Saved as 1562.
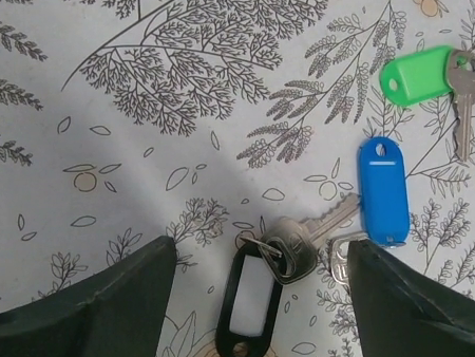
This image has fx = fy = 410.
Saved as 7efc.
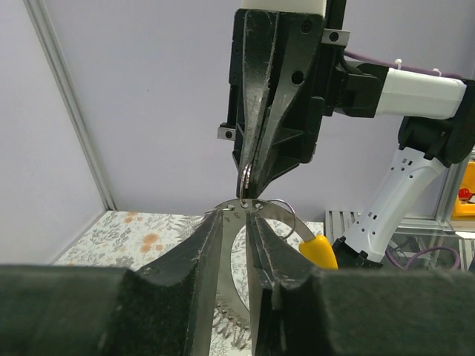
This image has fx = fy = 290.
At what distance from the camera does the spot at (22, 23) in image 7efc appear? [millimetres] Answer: Roughly 705mm.
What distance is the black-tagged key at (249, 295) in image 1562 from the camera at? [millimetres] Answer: The camera is 156mm from the black-tagged key at (249, 295) in image 1562.
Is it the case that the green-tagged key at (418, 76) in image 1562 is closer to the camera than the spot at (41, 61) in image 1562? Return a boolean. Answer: false
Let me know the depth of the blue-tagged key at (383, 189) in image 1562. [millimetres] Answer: Approximately 171mm.
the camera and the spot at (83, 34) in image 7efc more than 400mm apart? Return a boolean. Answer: true
